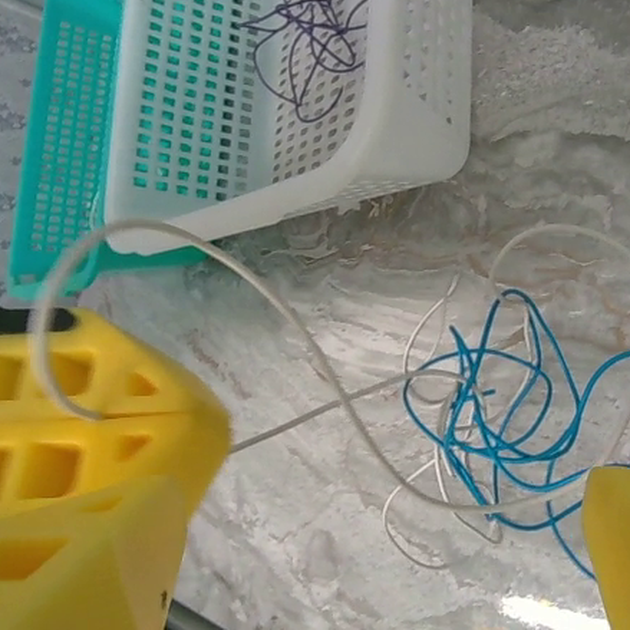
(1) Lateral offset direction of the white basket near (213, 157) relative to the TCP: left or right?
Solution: left
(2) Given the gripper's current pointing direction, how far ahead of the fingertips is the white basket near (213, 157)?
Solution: 335mm
